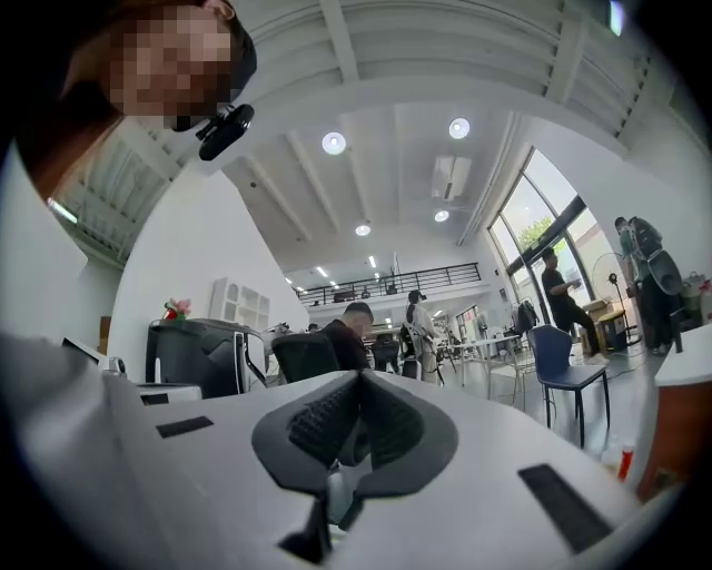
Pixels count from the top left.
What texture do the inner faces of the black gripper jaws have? Bumpy, like a raised grid
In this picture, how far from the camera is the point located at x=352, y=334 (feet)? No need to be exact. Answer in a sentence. It's about 3 feet away.
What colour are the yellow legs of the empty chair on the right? Black
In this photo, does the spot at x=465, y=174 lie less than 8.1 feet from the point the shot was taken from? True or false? false
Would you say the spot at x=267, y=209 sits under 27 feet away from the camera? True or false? true
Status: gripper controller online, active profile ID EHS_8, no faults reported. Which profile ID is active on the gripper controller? The active profile ID is EHS_8.
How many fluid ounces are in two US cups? Two US cups equal 16 US fluid ounces.
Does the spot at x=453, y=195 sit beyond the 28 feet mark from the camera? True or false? false
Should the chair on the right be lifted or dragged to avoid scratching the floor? Lifted
